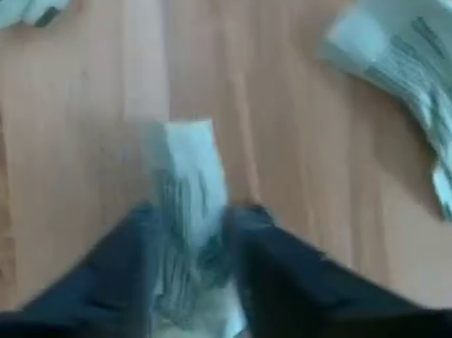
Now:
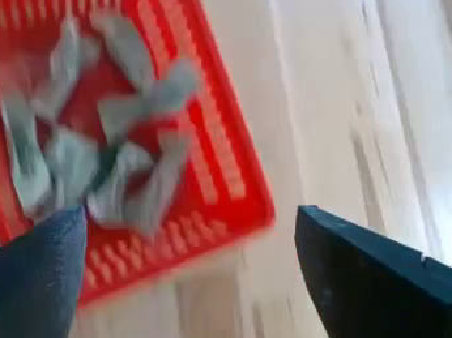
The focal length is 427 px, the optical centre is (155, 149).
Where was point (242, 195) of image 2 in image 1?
out of view
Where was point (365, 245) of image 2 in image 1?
on the gripper
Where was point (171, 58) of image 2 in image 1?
out of view
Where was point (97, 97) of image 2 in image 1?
out of view
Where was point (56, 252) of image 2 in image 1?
on the gripper
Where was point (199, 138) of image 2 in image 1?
out of view
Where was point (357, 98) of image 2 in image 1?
out of view
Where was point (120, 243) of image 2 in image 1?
out of view
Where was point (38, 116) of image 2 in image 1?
out of view
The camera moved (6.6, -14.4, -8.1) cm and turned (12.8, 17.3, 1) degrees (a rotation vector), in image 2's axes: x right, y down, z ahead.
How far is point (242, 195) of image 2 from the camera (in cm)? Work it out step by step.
In image 1: out of view, so can't triangulate
Depth ≈ 20.2 cm
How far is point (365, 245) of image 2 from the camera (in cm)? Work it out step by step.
In image 1: it moves with the camera, so can't triangulate
Depth ≈ 8.0 cm
